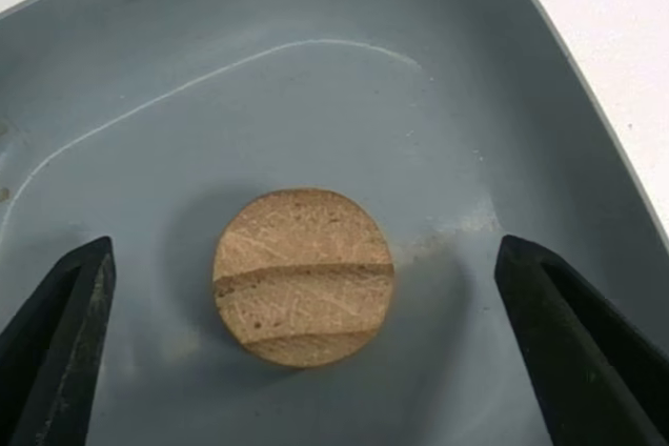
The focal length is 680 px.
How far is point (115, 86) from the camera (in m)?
0.144
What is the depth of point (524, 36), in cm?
13.3
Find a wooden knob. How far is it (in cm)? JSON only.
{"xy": [305, 275], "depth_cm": 12.6}
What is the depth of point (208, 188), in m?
0.145
